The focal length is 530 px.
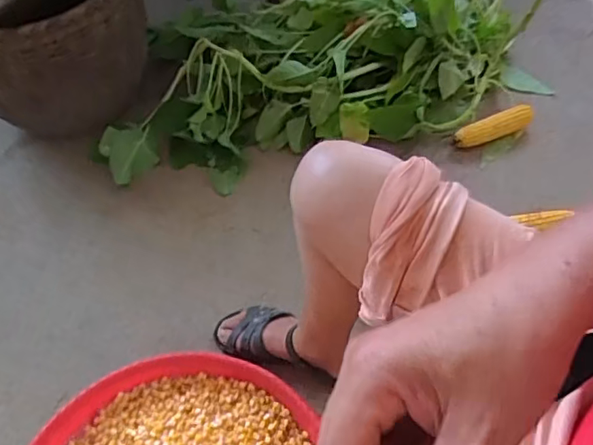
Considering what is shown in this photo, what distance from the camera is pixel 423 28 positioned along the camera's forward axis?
1121 millimetres

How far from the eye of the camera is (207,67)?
3.815ft

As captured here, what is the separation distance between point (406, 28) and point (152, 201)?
63.2 cm

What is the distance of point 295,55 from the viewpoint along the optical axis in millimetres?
1168

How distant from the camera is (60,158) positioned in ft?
3.729

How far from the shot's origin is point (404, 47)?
45.12 inches

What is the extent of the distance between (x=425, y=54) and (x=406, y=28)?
0.075m

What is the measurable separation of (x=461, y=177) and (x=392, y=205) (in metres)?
0.738

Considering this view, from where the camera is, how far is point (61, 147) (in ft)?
3.815

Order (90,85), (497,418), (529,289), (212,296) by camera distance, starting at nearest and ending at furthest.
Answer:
(497,418), (529,289), (212,296), (90,85)

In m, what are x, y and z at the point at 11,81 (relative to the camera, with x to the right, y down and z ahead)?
(-0.515, -0.255, 0.967)

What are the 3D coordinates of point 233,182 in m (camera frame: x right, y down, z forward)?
(-0.128, -0.081, 1.090)

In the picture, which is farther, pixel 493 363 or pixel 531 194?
pixel 531 194

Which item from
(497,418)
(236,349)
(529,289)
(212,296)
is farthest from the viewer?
(212,296)

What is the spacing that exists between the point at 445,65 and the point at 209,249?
2.150ft

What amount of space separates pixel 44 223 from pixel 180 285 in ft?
1.010

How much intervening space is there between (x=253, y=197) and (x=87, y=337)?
15.67 inches

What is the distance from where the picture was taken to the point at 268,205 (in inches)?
41.77

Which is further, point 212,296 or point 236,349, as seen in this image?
point 212,296

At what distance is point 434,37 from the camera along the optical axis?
1.134 meters

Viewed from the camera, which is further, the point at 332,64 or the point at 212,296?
the point at 332,64

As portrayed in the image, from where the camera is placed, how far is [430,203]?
44.4 centimetres

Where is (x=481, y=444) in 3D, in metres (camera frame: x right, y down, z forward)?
(0.067, 0.081, 0.195)
